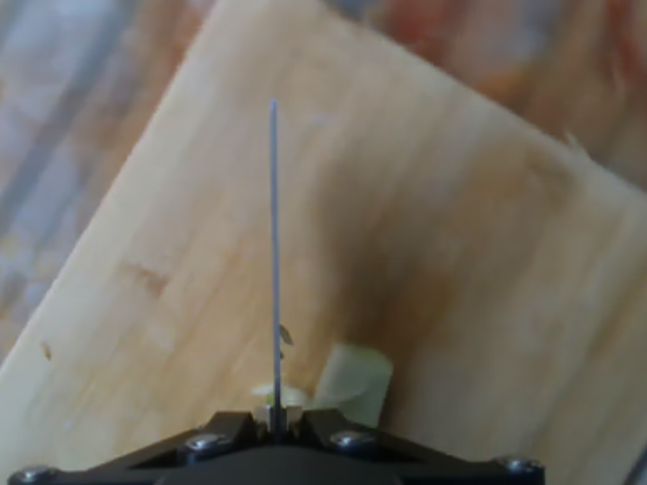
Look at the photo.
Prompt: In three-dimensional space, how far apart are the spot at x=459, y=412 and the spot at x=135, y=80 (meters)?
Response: 0.190

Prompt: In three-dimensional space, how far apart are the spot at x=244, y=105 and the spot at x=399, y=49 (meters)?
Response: 0.065

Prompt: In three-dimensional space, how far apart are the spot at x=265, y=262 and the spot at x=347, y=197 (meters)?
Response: 0.042

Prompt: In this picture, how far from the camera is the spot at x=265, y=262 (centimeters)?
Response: 30.0

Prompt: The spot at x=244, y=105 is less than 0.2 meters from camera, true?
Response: No.

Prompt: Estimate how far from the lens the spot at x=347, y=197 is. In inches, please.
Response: 11.8

